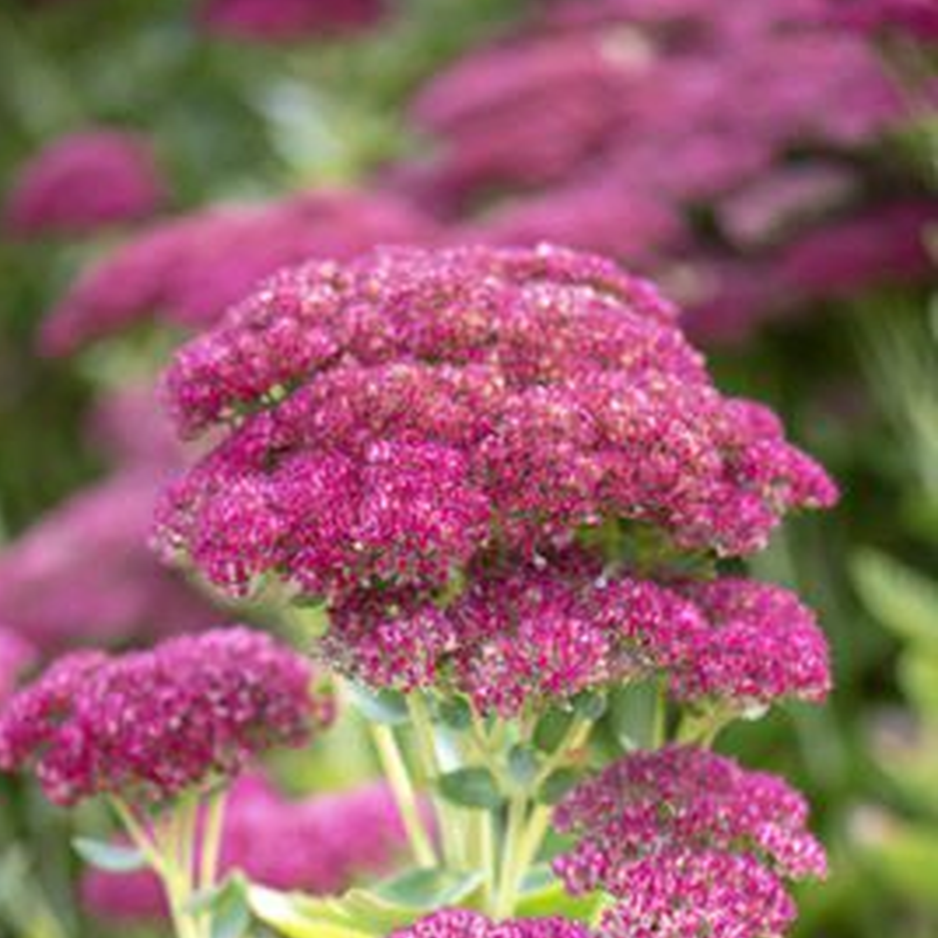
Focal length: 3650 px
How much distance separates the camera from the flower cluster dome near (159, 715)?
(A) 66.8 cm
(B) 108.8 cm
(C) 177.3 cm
(A)
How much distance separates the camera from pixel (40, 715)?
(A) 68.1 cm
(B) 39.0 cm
(A)
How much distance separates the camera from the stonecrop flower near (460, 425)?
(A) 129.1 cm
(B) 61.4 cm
(B)
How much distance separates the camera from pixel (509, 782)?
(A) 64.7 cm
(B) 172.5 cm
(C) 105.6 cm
(A)
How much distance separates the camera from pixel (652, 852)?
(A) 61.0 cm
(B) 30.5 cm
(A)
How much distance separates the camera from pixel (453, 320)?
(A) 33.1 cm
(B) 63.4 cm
(B)
